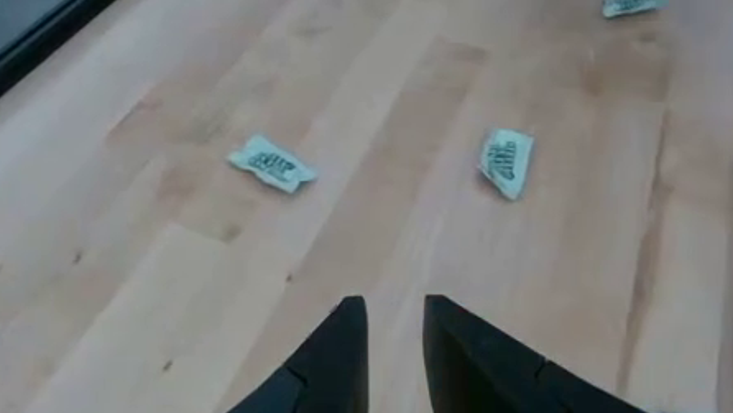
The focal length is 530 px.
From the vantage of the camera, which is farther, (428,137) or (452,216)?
(428,137)

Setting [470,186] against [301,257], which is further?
[470,186]

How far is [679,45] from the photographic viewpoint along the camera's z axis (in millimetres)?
446

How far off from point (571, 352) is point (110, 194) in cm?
30.7

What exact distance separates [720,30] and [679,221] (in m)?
0.217

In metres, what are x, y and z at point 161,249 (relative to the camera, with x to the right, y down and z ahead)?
(-0.130, 0.027, 0.331)

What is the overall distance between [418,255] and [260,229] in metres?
0.102

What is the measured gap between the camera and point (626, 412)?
0.202ft

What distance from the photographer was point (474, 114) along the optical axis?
40.1 cm

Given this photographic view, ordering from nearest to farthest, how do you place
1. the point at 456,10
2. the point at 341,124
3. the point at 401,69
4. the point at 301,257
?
the point at 301,257 → the point at 341,124 → the point at 401,69 → the point at 456,10

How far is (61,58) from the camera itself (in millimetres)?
447

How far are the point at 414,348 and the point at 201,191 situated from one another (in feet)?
0.584

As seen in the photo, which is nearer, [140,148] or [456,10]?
[140,148]

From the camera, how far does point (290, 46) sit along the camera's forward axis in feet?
1.487

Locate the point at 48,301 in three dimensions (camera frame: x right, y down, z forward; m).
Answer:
(-0.192, 0.057, 0.309)

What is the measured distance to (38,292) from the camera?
1.027 ft

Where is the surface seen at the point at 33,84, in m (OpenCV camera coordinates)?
(-0.276, -0.101, 0.427)

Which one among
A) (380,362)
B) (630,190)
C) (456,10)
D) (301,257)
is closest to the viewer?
(380,362)

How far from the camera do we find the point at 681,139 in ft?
1.261

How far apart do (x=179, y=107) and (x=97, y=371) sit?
0.209 meters

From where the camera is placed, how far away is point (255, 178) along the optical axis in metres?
0.366

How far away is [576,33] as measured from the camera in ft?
1.501

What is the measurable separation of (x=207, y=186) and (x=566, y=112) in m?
0.265
